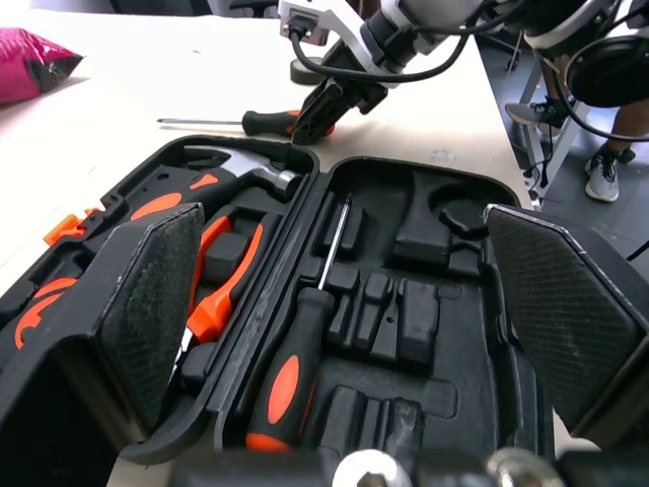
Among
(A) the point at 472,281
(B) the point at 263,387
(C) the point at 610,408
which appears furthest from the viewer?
(A) the point at 472,281

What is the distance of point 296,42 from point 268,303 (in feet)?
0.755

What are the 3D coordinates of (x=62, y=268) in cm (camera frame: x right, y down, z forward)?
(-16.4, 1.6, 24.7)

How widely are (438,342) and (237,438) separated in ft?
0.394

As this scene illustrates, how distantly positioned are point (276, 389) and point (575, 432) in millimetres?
142

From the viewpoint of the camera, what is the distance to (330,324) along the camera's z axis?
0.224 metres

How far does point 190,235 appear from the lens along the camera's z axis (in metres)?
0.091

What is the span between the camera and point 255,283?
0.229m

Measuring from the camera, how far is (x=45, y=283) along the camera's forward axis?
0.237m

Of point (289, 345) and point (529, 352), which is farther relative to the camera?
point (289, 345)

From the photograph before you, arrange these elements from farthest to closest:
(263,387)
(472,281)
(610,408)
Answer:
(472,281)
(263,387)
(610,408)

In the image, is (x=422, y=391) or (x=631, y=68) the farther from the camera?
(x=631, y=68)

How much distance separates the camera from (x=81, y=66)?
57.4 cm

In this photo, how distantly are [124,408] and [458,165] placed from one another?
370 mm

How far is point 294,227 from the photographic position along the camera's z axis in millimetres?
266

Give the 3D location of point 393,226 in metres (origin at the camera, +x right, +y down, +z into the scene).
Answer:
(0.052, -0.012, 0.302)

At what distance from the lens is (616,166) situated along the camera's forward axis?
1351 mm

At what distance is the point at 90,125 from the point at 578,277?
1.661ft

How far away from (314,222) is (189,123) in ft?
0.818

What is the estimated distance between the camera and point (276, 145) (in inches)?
12.86

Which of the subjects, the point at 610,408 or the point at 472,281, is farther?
the point at 472,281

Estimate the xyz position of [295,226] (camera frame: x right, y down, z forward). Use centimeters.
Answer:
(-2.0, -1.0, 26.6)

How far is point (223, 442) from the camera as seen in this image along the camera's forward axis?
0.170m
